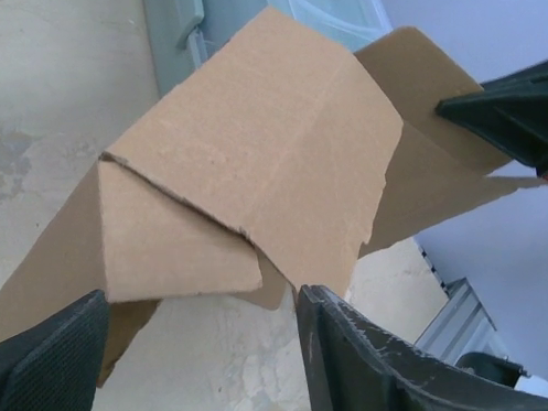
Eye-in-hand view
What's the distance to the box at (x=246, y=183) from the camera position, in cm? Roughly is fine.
Roughly 20 cm.
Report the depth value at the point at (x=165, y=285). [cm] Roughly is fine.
The camera is 17 cm from the point at (x=165, y=285).
